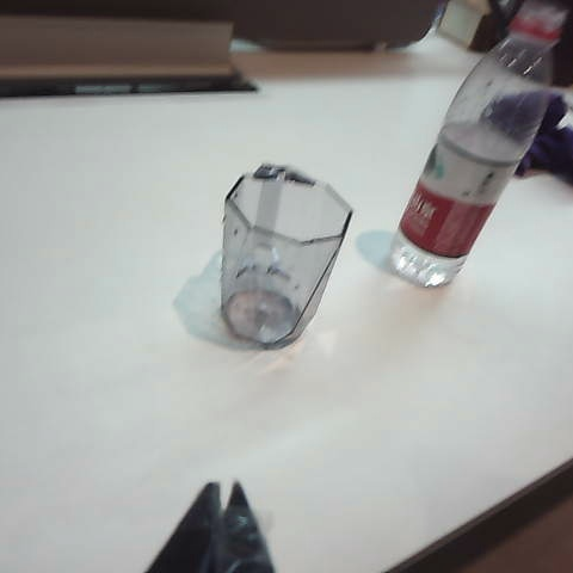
1. Tell me the sideways offset of the bottle relative to the end effector.
Right: 6.2 in
2. Is the gripper going to be short of the bottle even after moving 5 in in the direction it points?
Yes
